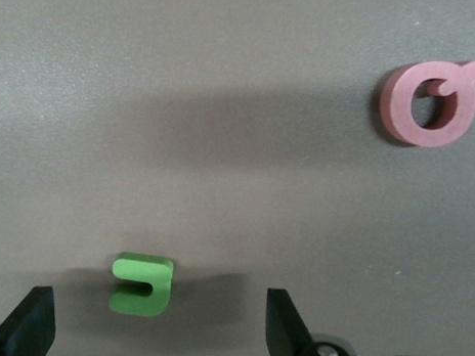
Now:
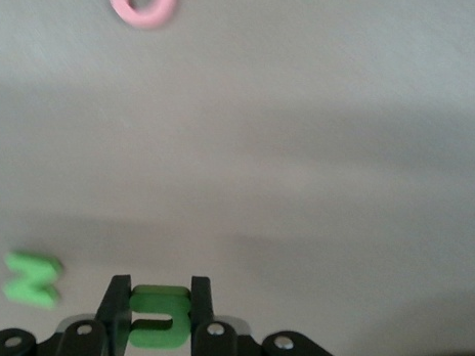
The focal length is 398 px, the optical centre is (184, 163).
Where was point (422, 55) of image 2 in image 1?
out of view
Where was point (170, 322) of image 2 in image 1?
moved
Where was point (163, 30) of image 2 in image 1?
[449, 146]
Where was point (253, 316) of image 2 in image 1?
out of view
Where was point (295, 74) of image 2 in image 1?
out of view
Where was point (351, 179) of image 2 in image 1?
out of view
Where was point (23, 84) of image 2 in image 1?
[250, 241]
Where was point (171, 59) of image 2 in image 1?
[461, 183]
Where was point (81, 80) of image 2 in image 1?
[335, 225]
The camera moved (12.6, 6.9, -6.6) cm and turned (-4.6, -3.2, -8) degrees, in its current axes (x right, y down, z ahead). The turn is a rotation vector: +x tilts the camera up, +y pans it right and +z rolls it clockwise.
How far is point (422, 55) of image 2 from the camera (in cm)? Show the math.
In image 1: out of view, so can't triangulate
Depth by eye: about 20.6 cm
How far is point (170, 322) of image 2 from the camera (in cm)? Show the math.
In image 1: it moved, so can't triangulate
Depth by eye: about 15.4 cm
